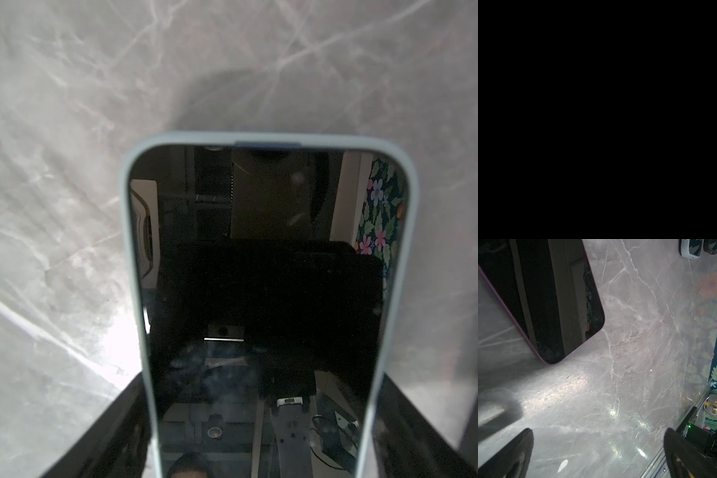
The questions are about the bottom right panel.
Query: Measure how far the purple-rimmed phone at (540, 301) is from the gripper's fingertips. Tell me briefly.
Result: The straight-line distance between the gripper tips and the purple-rimmed phone at (540, 301) is 99 mm.
